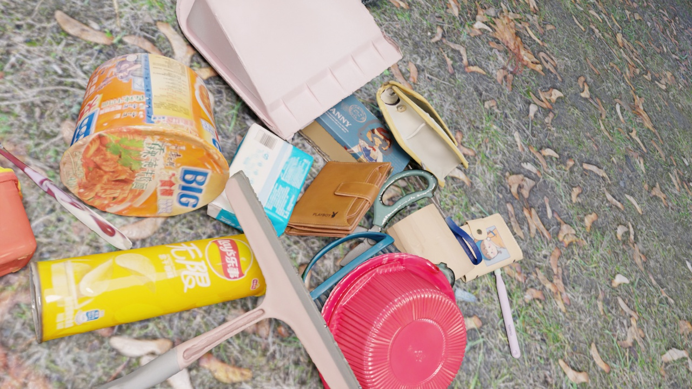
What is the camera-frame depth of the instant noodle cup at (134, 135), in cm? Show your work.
Edges: (60, 162), (227, 163)
Actual size across the line of sight ≈ 17.0 cm
Size in pixels = √((227 - 60)² + (163 - 162)²) = 167 px
Focal length ≈ 500 px
Depth = focal length · actual size / size in pixels = 500 · 17.0 / 167 = 50.9 cm
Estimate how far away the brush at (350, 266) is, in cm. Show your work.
Edges: (311, 297), (384, 233)
Actual size across the line of sight ≈ 11.6 cm
Size in pixels = √((384 - 311)² + (297 - 233)²) = 97 px
Depth = focal length · actual size / size in pixels = 500 · 11.6 / 97 = 59.8 cm
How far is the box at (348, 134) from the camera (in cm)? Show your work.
Edges: (331, 108), (393, 174)
Actual size across the line of sight ≈ 13.1 cm
Size in pixels = √((393 - 331)² + (174 - 108)²) = 91 px
Depth = focal length · actual size / size in pixels = 500 · 13.1 / 91 = 72.0 cm
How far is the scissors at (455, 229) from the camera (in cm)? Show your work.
Edges: (431, 191), (480, 262)
Actual size across the line of sight ≈ 12.4 cm
Size in pixels = √((480 - 431)² + (262 - 191)²) = 86 px
Depth = focal length · actual size / size in pixels = 500 · 12.4 / 86 = 72.1 cm
